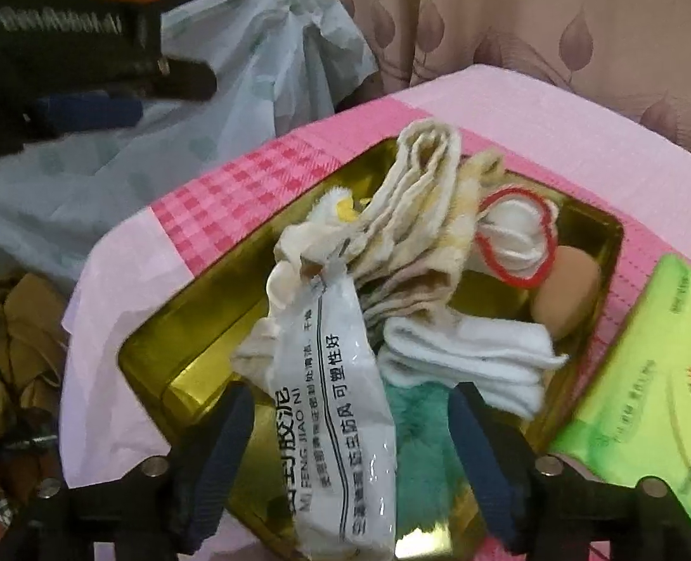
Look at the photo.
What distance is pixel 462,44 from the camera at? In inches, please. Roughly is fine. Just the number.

20

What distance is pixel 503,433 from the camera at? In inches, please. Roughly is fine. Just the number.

3

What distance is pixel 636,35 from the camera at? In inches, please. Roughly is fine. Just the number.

12

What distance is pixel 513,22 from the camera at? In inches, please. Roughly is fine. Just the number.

17

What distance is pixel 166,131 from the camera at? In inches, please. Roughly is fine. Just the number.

27

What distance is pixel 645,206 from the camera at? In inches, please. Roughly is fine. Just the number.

10

